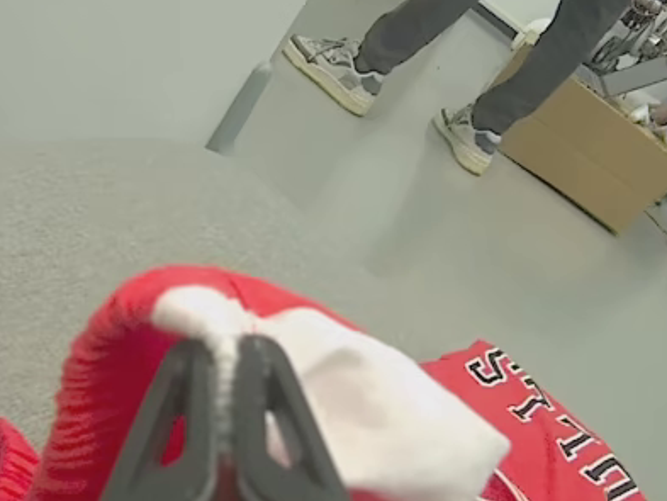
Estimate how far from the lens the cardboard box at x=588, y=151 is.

2.8 m

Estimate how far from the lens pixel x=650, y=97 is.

3.1 m

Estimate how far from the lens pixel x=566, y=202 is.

2.8 m

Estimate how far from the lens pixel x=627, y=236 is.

3.0 m

